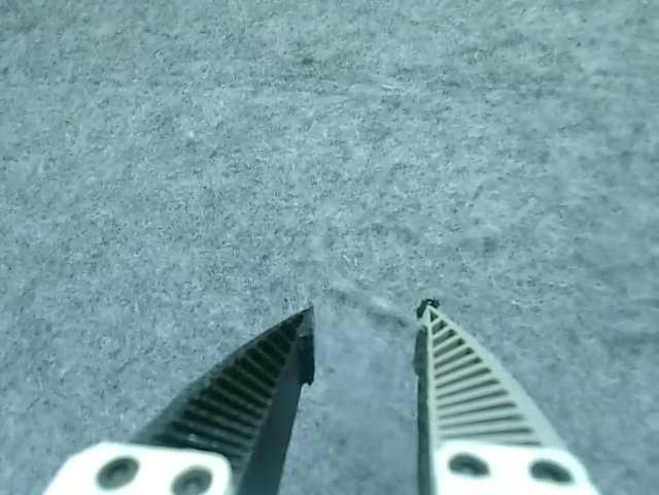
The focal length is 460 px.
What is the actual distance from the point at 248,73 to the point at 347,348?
0.440ft

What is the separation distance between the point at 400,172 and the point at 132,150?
0.131 m

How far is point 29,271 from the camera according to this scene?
0.719 ft

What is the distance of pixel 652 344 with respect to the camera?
134 millimetres

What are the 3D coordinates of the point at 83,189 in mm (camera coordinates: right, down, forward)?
(-118, -28, 225)

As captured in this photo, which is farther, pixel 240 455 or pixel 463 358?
pixel 463 358

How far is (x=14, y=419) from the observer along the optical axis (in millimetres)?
196

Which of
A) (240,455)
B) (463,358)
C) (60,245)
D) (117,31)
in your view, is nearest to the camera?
(240,455)

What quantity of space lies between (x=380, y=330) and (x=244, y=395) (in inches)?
2.76

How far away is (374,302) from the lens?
0.532ft

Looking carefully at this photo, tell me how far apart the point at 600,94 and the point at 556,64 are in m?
0.019

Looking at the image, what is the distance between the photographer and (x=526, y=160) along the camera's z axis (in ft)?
0.530

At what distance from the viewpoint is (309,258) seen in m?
0.176

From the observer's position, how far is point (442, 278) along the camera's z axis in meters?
0.158

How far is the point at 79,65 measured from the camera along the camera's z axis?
25.5 centimetres

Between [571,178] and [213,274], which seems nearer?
[571,178]

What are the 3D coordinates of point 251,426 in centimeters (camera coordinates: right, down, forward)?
(-1.5, 3.5, 9.0)

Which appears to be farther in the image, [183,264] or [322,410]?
[183,264]

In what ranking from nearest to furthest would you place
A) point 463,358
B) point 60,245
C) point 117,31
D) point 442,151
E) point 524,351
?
point 463,358 → point 524,351 → point 442,151 → point 60,245 → point 117,31

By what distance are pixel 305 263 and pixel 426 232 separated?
0.047 meters

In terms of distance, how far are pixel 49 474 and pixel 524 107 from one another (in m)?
0.228

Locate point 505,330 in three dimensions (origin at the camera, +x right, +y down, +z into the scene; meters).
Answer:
(0.056, 0.026, 0.147)

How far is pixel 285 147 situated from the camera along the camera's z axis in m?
0.195
